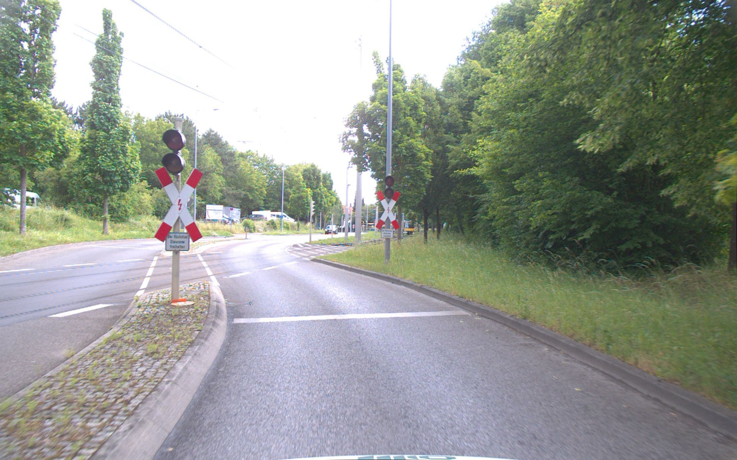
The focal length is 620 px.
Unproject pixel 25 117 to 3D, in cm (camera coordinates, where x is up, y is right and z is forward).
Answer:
(460, -1546, 2741)

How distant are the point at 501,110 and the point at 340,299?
8.03 m

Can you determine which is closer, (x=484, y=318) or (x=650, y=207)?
(x=484, y=318)

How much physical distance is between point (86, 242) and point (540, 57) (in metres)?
30.5

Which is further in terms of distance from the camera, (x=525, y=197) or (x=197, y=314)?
(x=525, y=197)

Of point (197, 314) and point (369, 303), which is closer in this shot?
point (197, 314)

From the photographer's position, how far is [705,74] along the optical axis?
9.54 m

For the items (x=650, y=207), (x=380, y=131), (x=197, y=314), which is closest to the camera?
(x=197, y=314)

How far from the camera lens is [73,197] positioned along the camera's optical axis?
159ft

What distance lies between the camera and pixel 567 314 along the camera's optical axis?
819 cm

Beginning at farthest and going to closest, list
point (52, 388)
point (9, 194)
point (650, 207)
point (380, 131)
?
point (9, 194), point (380, 131), point (650, 207), point (52, 388)

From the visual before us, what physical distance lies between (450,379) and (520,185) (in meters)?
13.7

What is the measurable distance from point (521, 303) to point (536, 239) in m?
11.6

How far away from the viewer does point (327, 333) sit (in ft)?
28.8

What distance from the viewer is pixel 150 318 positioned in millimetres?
9450

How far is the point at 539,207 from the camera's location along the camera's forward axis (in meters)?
17.9

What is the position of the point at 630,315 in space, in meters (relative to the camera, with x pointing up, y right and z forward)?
(-1.15, 3.48, 8.42)

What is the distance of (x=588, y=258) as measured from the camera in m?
17.4

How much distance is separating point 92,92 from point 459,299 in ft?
108

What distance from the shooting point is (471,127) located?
33.4m

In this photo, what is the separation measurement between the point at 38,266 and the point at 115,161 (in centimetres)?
1908

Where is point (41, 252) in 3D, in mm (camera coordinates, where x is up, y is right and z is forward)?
(-1034, -13639, 25379)

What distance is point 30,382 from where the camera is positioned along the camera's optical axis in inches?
241
